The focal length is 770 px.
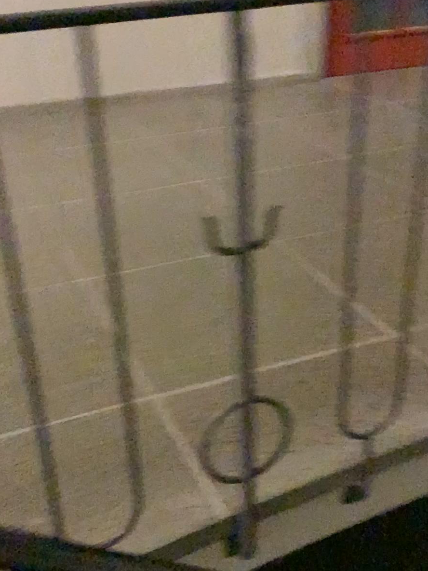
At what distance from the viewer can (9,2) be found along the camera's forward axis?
386 cm

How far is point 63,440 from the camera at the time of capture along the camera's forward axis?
1.63 metres

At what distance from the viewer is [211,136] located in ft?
11.7

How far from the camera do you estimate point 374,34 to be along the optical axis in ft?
15.0

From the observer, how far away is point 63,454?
159 cm

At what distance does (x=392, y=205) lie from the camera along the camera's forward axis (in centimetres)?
284

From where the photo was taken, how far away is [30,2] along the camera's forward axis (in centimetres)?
385

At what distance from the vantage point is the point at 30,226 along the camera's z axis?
2766 millimetres
